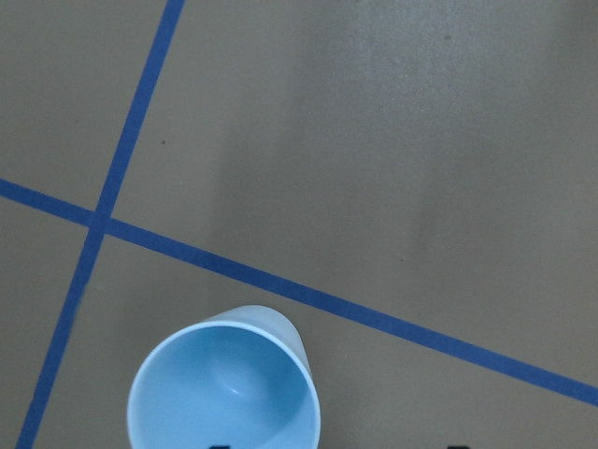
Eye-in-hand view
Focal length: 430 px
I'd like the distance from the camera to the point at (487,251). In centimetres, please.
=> ~24.4 centimetres
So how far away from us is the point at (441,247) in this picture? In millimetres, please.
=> ~245 millimetres
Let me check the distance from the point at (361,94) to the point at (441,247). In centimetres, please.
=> ~9.9 centimetres
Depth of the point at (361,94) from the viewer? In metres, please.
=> ~0.246 metres
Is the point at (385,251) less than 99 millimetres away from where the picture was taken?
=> Nope
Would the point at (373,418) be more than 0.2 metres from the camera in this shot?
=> Yep
